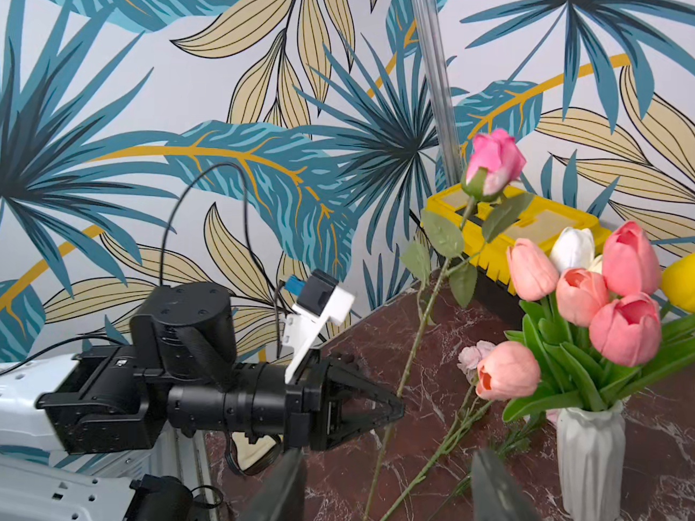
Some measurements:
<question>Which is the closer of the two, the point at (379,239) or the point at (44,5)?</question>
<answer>The point at (44,5).</answer>
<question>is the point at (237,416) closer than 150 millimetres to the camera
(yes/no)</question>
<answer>No.</answer>
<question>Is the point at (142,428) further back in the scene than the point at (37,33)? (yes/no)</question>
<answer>No.</answer>
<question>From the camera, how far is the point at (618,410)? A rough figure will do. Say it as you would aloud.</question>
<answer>Two hundred ninety-one millimetres.</answer>
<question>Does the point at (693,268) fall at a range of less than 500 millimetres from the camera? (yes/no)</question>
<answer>Yes.</answer>
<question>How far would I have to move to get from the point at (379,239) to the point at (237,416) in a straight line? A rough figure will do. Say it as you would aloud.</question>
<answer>Five hundred ninety-four millimetres.</answer>
